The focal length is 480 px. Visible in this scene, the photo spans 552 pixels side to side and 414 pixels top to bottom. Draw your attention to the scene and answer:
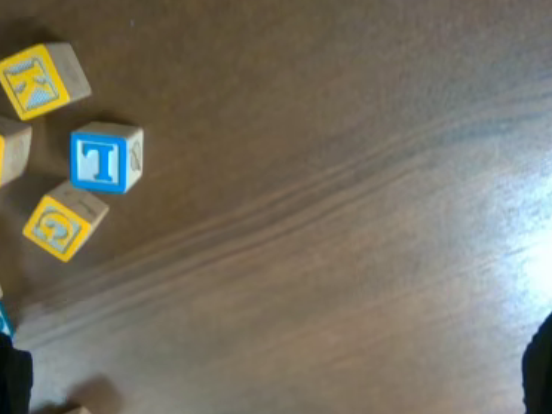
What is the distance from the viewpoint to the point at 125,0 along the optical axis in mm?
248

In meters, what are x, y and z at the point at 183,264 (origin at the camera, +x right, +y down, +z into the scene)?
(-0.059, 0.036, 0.304)

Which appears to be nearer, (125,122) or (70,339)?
(125,122)

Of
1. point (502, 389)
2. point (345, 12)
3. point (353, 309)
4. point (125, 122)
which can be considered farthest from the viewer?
point (502, 389)

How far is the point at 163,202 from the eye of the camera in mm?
289

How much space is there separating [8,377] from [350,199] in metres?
0.224

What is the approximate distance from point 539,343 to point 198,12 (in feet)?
0.730

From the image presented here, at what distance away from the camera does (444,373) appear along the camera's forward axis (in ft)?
1.086

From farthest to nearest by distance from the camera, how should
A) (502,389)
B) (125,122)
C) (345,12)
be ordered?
1. (502,389)
2. (125,122)
3. (345,12)

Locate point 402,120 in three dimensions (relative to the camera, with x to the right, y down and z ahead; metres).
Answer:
(0.070, -0.048, 0.270)

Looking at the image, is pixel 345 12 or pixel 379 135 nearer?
pixel 345 12

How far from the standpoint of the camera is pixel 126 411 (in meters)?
0.348

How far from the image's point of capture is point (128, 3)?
9.80 inches

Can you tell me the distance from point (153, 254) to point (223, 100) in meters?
0.107

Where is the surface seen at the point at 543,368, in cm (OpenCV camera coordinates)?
(4.9, 2.9, 9.1)

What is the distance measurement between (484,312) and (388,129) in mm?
136

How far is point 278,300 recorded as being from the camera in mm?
312

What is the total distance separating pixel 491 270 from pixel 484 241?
2.1 centimetres

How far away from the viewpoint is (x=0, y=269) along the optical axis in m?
0.308

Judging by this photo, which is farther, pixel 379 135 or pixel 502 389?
pixel 502 389

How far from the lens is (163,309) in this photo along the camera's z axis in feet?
1.038

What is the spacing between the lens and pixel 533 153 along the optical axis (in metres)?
0.275

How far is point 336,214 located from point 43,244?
0.555 ft
